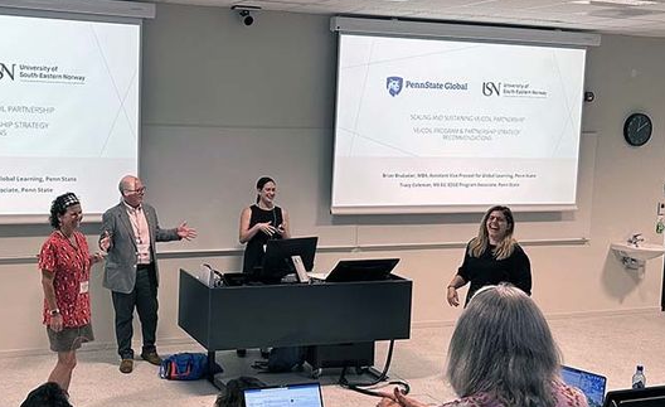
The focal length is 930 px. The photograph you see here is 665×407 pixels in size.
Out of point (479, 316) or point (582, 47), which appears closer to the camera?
point (479, 316)

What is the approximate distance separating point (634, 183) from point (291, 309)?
193 inches

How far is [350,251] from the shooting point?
8.36 metres

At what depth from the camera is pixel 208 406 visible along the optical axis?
597 cm

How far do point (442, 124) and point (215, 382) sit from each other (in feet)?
11.4

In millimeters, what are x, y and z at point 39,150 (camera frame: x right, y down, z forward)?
(-2263, -413, 7023)

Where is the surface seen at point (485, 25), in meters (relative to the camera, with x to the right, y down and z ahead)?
(1.40, -1.64, 8.84)

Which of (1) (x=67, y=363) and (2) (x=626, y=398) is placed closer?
(2) (x=626, y=398)

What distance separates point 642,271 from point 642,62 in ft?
7.04

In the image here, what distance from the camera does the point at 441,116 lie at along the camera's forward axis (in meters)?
8.68

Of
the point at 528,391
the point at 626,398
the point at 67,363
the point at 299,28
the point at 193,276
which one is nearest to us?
the point at 528,391

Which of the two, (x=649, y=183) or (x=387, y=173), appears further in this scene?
(x=649, y=183)

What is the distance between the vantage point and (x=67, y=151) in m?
7.13

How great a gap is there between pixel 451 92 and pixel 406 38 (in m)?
0.69

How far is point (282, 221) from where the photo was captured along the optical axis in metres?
7.55

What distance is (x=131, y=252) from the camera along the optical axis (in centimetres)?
671

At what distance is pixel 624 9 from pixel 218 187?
11.6 ft

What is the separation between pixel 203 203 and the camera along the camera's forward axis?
766 centimetres

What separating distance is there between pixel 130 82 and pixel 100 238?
1.29m

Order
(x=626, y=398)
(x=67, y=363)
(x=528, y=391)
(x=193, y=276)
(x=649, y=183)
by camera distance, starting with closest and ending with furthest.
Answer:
1. (x=528, y=391)
2. (x=626, y=398)
3. (x=67, y=363)
4. (x=193, y=276)
5. (x=649, y=183)

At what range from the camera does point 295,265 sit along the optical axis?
659 centimetres

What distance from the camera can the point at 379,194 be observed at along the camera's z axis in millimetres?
8396

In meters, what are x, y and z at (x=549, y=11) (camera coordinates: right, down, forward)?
(1.79, -1.58, 8.00)
